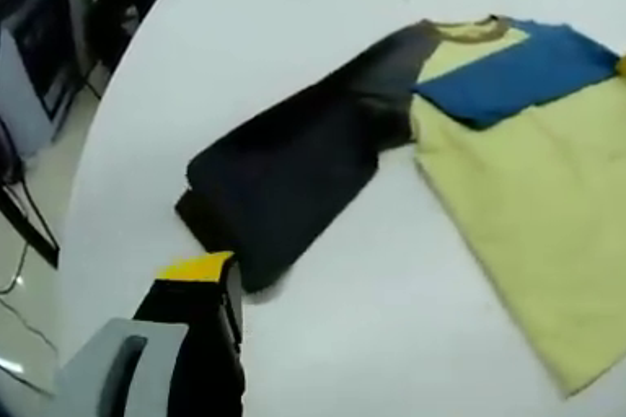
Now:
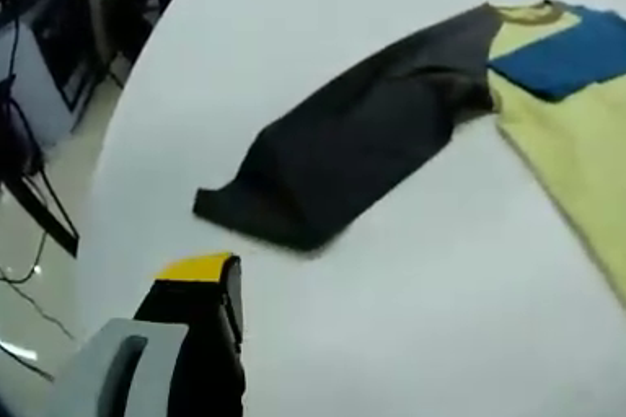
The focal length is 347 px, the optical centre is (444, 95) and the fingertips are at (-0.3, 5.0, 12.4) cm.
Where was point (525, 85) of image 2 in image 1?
[450, 112]
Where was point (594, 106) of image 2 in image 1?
[528, 132]
